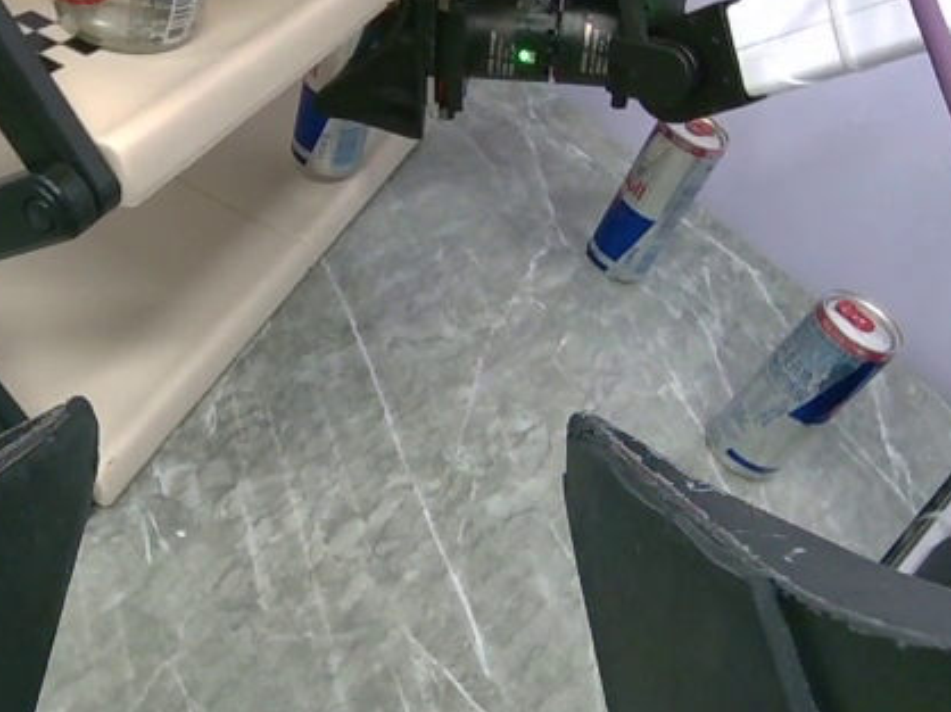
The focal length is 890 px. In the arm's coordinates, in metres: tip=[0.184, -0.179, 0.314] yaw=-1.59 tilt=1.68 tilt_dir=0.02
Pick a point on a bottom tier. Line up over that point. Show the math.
Bottom tier: at (130, 317)
Spot straight below the gripper: below the image
Error right in the image ≈ -0.065 m
Error up in the image ≈ 0.283 m
Image right, in the arm's axes = (cos(yaw), sin(yaw)) = (cos(-1.59), sin(-1.59)) = (-0.019, -1.000)
Image up, in the arm's axes = (-sin(yaw), cos(yaw)) = (1.000, -0.019)
Move = error right × image right + error up × image up = -0.065 × (-0.019, -1.000) + 0.283 × (1.000, -0.019) = (0.284, 0.060) m
New position = tip + move = (0.184, -0.179) + (0.284, 0.060) = (0.468, -0.119) m
Distance to move = √(0.284² + 0.060²) = 0.290 m
Lined up already (within 0.02 m)? 0.290 ≥ 0.02, so no
